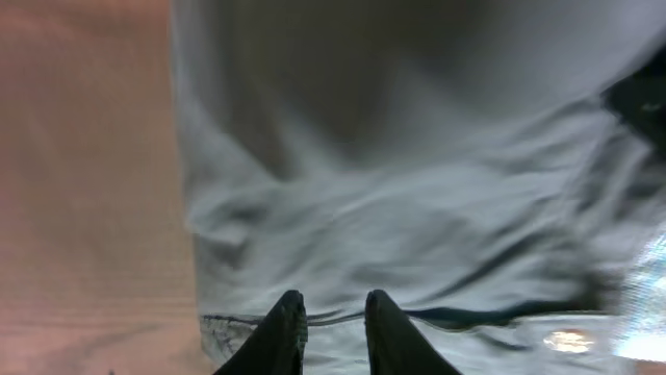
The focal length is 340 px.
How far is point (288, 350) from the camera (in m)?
0.07
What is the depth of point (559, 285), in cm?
24.2
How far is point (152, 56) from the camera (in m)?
0.17
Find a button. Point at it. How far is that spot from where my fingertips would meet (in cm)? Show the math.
Where the fingertips would meet: pixel (332, 307), depth ≈ 9.5 cm
Button: pixel (567, 340), depth ≈ 26.0 cm
Ahead = object depth - fingertip depth = 26.0 - 9.5 = 16.5 cm
Right of the fingertips ≈ 18.2 cm
Down from the fingertips ≈ 8.5 cm
Straight-line distance = √(ahead² + right² + down²) = √(16.5² + 18.2² + 8.5²) = 26.0 cm
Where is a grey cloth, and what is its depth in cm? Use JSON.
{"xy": [414, 165], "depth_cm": 19.2}
